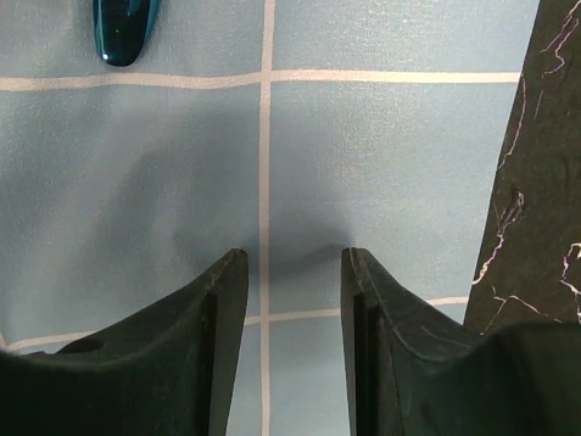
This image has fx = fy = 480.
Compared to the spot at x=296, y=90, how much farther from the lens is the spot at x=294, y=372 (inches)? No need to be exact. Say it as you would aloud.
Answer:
two inches
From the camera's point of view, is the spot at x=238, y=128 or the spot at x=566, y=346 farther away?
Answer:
the spot at x=238, y=128
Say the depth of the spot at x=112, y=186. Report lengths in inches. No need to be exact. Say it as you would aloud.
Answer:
five inches
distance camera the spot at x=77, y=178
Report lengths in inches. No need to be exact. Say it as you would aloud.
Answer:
five inches
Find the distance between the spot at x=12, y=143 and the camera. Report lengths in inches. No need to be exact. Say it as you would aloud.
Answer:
five inches
